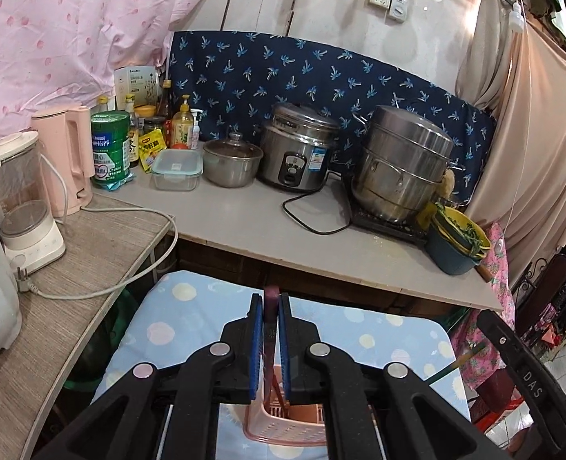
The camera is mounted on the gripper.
Between the woven-topped side table seen at (x=77, y=272) and the spot at pixel (x=463, y=169), the greater distance from the camera belongs to the spot at pixel (x=463, y=169).
Between the small lidded pot seen at (x=231, y=162) and the blue patterned cloth seen at (x=310, y=68), the nearer to the camera turns out to be the small lidded pot.
The camera depth at the pink kettle seen at (x=65, y=158) is 14.1 inches.
As far as I can tell, the steel steamer seen at (x=402, y=162) is 24.6 inches from the camera.
The camera sees the pink basket seen at (x=285, y=421) at a depth of 7.3 inches.
